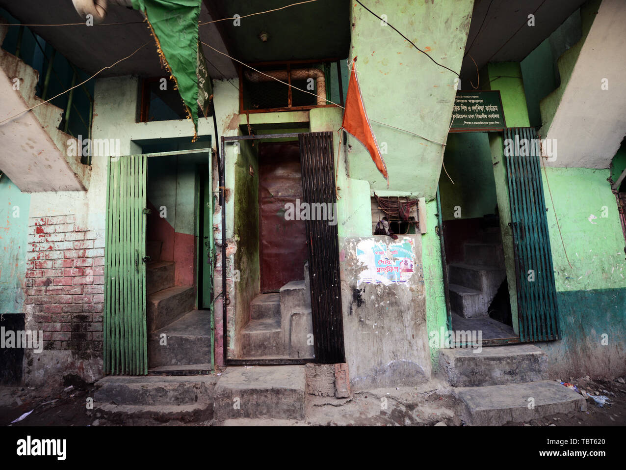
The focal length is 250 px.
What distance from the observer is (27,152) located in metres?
3.70

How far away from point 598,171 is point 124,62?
7884mm

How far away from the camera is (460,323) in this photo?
15.1 feet

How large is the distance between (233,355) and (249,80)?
4.37 m

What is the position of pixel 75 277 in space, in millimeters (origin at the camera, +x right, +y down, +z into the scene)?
(-3759, 671, 3941)

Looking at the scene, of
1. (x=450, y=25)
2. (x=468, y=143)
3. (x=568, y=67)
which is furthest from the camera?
(x=468, y=143)

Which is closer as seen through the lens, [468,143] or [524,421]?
[524,421]

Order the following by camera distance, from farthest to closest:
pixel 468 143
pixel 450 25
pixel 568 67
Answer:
pixel 468 143 > pixel 568 67 > pixel 450 25

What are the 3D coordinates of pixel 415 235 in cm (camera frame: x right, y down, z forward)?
(154, 0, 378)

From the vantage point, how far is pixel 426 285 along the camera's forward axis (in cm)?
375

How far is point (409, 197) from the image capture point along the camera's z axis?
151 inches

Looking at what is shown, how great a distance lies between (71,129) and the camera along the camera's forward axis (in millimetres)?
4407

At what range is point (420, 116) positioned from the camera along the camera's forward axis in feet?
11.1

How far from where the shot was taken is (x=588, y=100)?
3854 millimetres

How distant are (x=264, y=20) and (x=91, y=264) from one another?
14.8ft

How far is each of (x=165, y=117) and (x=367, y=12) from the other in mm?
5164

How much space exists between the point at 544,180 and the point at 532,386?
316 cm

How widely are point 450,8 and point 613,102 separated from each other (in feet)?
10.4

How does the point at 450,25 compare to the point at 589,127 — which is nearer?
the point at 450,25

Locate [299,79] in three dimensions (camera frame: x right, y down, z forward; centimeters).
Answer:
(-24, -267, 430)

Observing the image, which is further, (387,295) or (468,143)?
(468,143)

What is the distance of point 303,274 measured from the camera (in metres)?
5.29

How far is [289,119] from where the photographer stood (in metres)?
4.02
